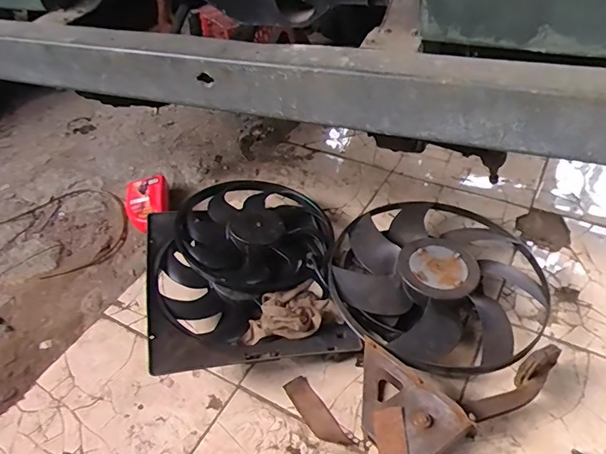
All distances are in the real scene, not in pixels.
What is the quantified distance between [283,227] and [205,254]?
0.189m

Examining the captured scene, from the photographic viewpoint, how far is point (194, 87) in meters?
0.777

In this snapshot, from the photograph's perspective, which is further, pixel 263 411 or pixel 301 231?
pixel 301 231

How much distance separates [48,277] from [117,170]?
396 millimetres

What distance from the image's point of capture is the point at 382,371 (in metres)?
0.919

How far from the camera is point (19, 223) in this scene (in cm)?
117.8

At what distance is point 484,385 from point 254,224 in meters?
0.586

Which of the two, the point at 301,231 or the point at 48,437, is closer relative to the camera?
the point at 48,437

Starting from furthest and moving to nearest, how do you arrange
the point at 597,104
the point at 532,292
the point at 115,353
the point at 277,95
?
the point at 532,292 → the point at 115,353 → the point at 277,95 → the point at 597,104

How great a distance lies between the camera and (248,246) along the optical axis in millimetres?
1039

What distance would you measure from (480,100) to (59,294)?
942mm

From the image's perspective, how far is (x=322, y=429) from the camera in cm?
85.8

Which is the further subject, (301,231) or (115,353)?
(301,231)

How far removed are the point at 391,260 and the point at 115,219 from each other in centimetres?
71.3

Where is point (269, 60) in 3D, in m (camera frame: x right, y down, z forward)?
(-0.051, -0.254, 0.724)

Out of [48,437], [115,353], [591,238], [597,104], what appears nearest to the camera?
[597,104]

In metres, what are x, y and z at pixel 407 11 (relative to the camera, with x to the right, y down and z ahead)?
(0.171, -0.355, 0.780)

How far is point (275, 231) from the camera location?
42.48 inches

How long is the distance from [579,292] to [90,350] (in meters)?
1.059

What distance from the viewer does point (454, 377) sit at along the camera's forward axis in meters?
0.900

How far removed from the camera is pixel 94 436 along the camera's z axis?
83.5 centimetres

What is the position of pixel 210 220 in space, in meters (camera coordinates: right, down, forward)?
(-0.211, -0.015, 1.082)

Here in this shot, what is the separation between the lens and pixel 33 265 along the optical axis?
110.0 centimetres
